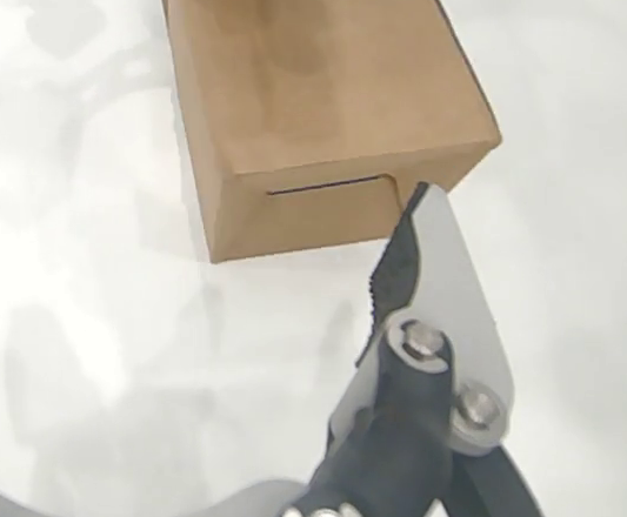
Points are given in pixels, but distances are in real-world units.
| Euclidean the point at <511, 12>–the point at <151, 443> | 0.265 meters |
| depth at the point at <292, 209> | 0.201 meters |
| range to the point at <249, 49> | 0.185 meters |
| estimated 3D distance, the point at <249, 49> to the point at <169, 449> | 0.139 meters |
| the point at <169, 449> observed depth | 0.200 meters |
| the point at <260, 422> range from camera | 0.211 meters |
